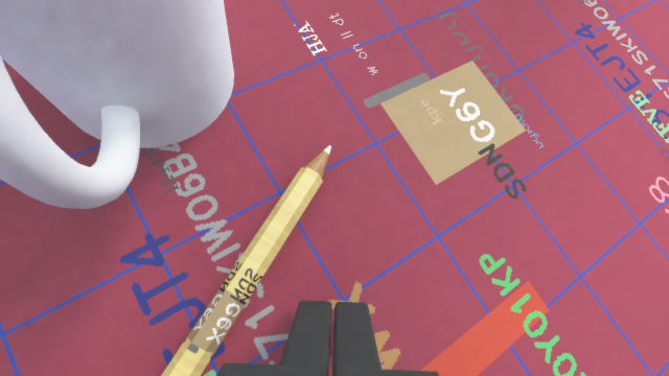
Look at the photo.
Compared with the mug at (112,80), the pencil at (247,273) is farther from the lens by 22 mm.
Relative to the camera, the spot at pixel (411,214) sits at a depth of 139 mm.
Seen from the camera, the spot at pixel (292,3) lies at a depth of 162 mm.
